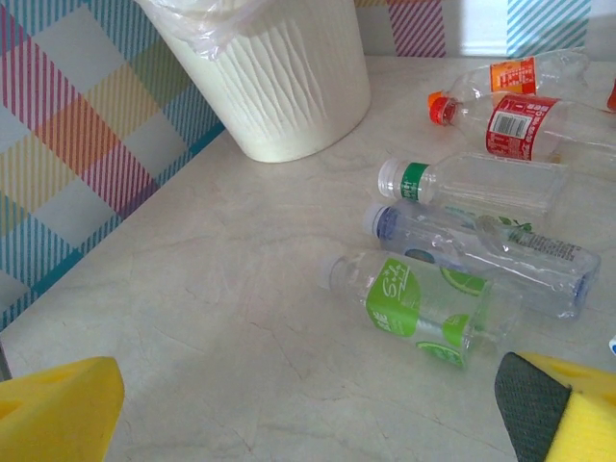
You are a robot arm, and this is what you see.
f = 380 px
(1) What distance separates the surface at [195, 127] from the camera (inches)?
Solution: 27.8 inches.
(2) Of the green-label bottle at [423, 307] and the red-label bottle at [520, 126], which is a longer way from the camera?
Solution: The red-label bottle.
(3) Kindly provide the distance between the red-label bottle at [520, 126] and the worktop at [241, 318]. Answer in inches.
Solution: 12.7 inches.
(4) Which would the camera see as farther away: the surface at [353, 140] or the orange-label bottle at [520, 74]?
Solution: The surface at [353, 140].
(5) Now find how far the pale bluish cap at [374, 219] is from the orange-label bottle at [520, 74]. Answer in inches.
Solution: 8.9 inches.
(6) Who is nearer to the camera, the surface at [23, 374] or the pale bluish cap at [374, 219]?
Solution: The pale bluish cap at [374, 219].
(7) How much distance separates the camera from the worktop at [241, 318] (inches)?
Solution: 15.2 inches.
